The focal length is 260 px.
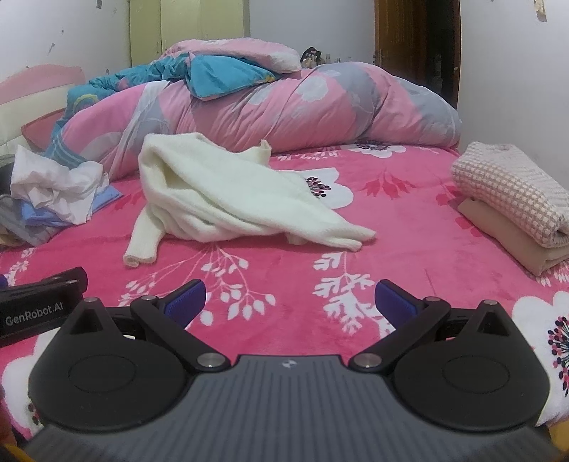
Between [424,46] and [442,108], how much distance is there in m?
1.63

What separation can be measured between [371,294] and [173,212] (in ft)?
1.00

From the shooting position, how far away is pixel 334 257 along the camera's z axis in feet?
1.18

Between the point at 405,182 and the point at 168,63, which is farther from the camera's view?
the point at 168,63

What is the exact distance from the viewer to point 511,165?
0.33m

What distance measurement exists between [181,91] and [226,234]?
0.48 meters

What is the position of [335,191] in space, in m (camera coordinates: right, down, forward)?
(0.095, -0.069, 0.534)

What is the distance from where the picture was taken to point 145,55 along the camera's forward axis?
1692 millimetres

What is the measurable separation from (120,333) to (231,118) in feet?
2.13

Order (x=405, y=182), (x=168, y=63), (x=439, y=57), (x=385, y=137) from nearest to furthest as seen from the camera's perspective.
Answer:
1. (x=405, y=182)
2. (x=168, y=63)
3. (x=385, y=137)
4. (x=439, y=57)

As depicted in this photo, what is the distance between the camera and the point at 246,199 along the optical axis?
39.4cm

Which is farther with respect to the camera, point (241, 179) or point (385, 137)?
point (385, 137)

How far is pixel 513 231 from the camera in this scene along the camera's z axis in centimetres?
32.4

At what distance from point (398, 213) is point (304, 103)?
39.9cm

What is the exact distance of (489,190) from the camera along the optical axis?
1.190 feet

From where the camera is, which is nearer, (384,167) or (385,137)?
(384,167)

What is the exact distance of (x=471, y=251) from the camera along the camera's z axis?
34.9cm

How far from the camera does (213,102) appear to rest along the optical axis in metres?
0.61

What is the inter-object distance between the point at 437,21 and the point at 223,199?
7.933ft

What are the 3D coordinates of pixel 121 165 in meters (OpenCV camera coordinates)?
(-0.467, -0.167, 0.625)

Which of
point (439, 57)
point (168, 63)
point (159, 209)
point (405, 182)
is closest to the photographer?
point (159, 209)

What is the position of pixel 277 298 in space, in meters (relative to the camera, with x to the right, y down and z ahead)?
(-0.014, 0.085, 0.300)

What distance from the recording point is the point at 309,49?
2.06 meters
